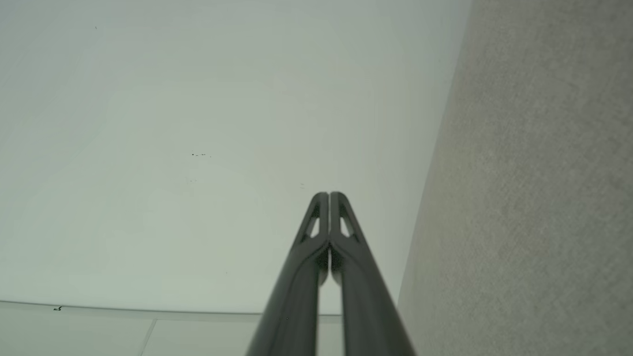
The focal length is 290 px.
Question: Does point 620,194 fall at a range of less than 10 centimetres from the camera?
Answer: no

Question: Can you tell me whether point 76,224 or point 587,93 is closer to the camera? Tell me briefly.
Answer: It looks like point 587,93 is nearer.

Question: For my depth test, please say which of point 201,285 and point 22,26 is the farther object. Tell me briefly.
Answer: It would be point 201,285.

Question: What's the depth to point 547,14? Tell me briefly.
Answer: 18.3 centimetres from the camera.

